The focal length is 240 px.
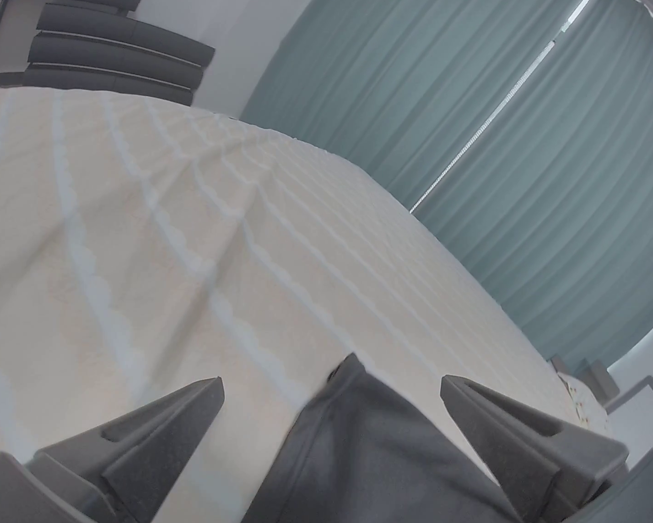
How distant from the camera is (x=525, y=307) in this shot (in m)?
1.112

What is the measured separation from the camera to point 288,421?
128 mm

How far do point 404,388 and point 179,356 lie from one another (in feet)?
0.642

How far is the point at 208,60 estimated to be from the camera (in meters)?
1.271

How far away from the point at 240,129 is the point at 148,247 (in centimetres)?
42.0

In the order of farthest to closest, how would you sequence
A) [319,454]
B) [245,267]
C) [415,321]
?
[415,321] > [245,267] > [319,454]

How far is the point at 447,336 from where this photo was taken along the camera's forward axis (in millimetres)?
348

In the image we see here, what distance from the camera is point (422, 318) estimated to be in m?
0.337

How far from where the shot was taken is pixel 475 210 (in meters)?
1.168

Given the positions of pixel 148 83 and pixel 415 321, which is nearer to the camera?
pixel 415 321

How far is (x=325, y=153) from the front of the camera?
0.863m

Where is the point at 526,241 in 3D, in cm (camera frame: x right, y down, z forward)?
(109.3, -11.5, 105.5)

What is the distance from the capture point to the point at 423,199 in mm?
1300

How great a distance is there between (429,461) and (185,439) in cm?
18.5

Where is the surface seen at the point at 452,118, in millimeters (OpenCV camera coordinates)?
(700, -803, 1111)

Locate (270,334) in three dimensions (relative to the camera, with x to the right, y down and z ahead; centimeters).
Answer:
(-4.1, 5.4, 16.9)

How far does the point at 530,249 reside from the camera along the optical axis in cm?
105.2

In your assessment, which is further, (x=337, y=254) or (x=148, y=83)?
(x=148, y=83)

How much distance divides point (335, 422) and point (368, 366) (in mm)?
75

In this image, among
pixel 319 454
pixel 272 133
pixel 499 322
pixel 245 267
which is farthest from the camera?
pixel 499 322

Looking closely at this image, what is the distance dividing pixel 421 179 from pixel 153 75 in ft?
6.104

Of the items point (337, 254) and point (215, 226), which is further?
point (337, 254)

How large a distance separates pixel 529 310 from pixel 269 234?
1536 millimetres
